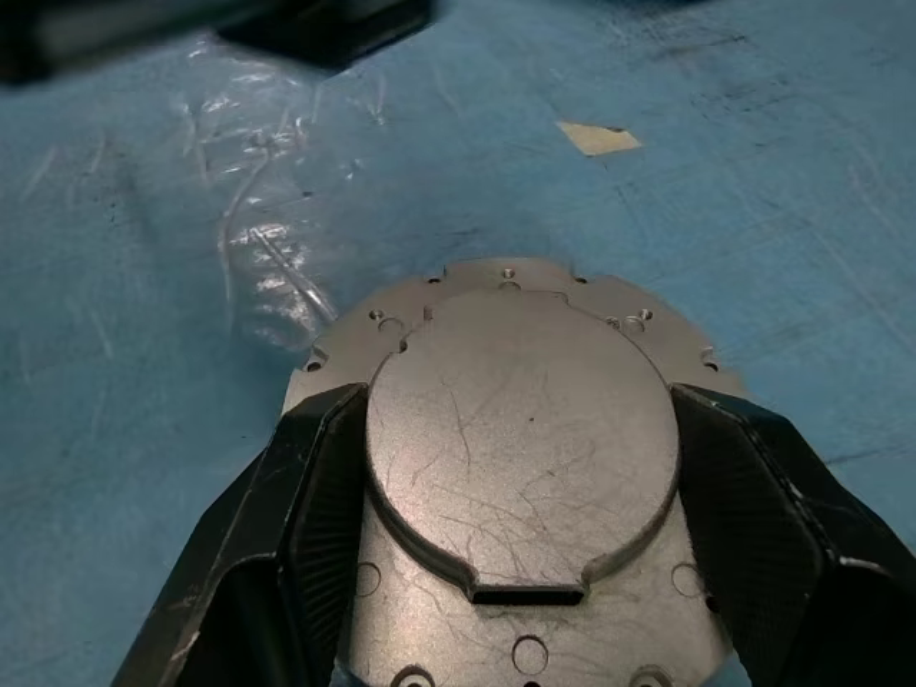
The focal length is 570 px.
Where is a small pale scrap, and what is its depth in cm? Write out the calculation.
Location: (593, 139)
Opposite edges: (568, 138), (641, 146)
Size in the image = √((641 − 568)² + (146 − 138)²) = 73 px
True size ≈ 2.9 cm
Depth = focal length × true size ÷ size in the image = 570 × 2.9 ÷ 73 = 22.6 cm
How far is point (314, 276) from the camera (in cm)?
18.4
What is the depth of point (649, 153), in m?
0.224
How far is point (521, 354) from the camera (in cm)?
10.0
